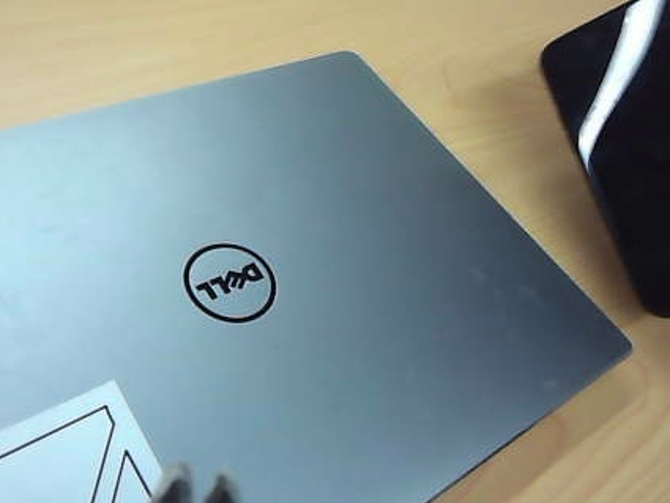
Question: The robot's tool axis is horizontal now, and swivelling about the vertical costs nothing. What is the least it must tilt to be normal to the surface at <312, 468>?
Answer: 89°

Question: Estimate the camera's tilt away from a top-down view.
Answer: 42°

